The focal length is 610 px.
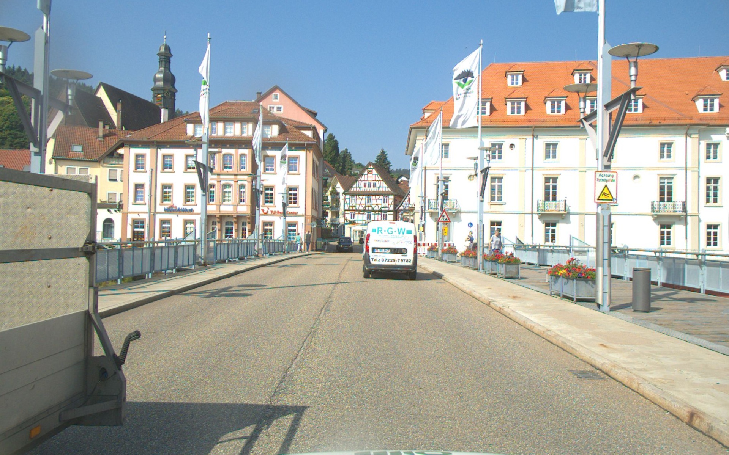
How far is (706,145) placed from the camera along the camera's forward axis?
54127mm

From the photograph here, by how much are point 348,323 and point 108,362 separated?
5.96 meters

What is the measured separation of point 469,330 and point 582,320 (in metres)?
2.09

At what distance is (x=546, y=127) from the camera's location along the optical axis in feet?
167

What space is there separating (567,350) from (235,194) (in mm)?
56531

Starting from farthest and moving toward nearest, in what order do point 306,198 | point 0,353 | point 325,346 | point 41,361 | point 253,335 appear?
point 306,198
point 253,335
point 325,346
point 41,361
point 0,353

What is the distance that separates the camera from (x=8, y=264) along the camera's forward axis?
11.7 feet

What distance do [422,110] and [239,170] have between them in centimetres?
1930

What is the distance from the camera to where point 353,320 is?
9.91m

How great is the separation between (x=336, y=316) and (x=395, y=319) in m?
0.99

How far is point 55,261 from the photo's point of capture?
150 inches

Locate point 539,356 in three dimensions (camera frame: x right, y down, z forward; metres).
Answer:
(2.05, 1.54, 7.44)

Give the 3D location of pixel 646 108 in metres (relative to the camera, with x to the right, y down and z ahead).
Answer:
(23.28, -9.31, 51.67)

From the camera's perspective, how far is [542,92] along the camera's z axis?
2164 inches

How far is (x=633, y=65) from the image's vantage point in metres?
10.4

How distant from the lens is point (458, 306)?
12.3 m

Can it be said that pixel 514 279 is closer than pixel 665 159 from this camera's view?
Yes

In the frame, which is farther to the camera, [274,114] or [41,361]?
[274,114]

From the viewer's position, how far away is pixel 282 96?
71.9m

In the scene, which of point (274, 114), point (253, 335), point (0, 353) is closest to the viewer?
point (0, 353)

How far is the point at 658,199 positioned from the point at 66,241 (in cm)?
5775

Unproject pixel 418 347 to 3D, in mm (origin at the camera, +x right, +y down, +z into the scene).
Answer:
(602, 1494, 7726)

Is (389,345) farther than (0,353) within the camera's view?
Yes
